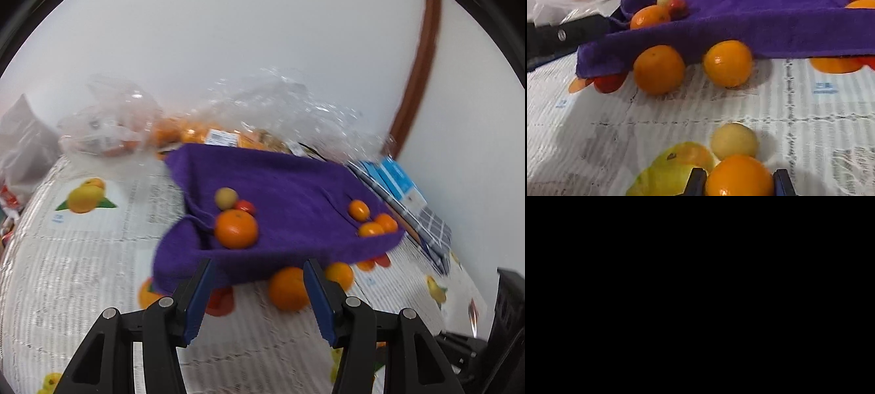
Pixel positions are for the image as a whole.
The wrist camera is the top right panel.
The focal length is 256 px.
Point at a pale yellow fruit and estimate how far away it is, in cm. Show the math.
Location: (735, 140)
Opposite edges: (709, 143), (757, 138)
Size in the image = √((757 − 709)² + (143 − 138)²) = 48 px
True size ≈ 2.6 cm
Distance = focal length × true size / size in the image = 256 × 2.6 / 48 = 13.9 cm
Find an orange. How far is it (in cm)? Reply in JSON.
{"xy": [739, 189], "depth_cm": 10.0}
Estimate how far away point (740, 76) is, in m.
0.172
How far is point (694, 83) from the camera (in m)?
0.197
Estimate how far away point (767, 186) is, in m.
0.104
